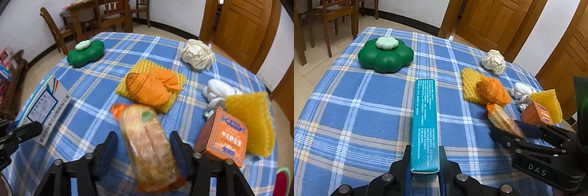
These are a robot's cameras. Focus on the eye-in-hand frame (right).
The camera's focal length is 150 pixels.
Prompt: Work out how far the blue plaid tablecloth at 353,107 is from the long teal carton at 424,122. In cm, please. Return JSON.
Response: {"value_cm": 11.0}

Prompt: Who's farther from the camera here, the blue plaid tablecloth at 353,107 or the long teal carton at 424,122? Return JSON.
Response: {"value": "blue plaid tablecloth"}

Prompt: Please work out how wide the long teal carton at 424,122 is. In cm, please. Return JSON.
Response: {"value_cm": 1.9}

